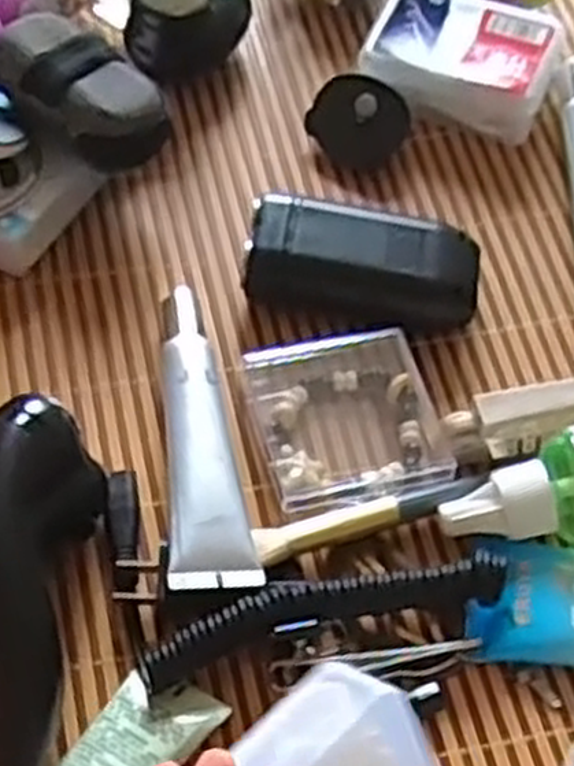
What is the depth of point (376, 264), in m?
0.450
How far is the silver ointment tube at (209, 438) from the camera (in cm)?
41.2
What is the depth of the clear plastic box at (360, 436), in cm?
43.0
